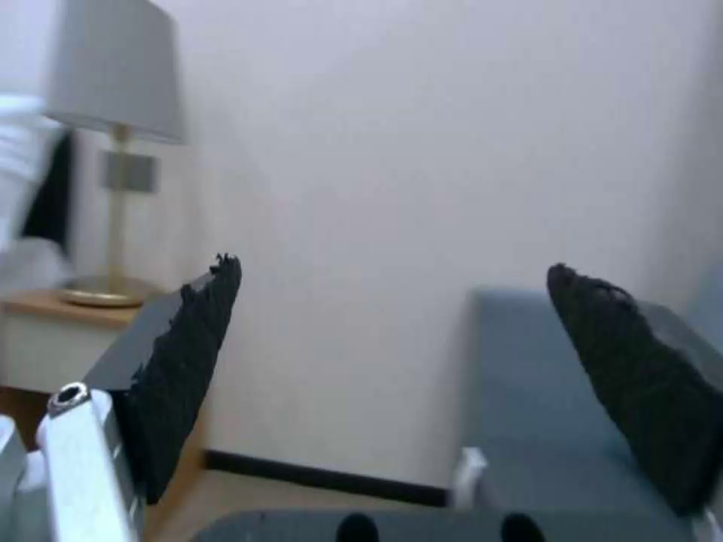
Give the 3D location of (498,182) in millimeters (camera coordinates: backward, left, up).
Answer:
(-1148, -427, 211)

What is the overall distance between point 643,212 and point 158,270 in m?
1.558

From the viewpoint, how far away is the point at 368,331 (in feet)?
3.912

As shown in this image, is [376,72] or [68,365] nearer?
[68,365]

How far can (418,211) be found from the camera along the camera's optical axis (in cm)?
116.8

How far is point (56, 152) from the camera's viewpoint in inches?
45.46

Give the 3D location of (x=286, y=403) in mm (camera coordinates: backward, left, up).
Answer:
(-1211, 250, -328)

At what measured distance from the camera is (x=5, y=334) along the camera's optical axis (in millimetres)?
880

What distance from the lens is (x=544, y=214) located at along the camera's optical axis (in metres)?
1.144

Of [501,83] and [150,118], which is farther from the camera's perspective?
[501,83]

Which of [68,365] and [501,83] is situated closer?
[68,365]

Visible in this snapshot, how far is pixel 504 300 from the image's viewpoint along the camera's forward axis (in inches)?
40.57

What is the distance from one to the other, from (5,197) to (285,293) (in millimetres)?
782

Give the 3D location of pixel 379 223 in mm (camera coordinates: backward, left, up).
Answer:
(-1177, -57, 115)

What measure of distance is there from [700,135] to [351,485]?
4.427ft

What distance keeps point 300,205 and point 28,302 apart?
71.3 centimetres

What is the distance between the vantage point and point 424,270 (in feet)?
3.857

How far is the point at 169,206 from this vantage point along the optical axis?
3.969 ft

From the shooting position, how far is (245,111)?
1.182 metres

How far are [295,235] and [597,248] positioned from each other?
0.954m

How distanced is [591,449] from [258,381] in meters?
0.983
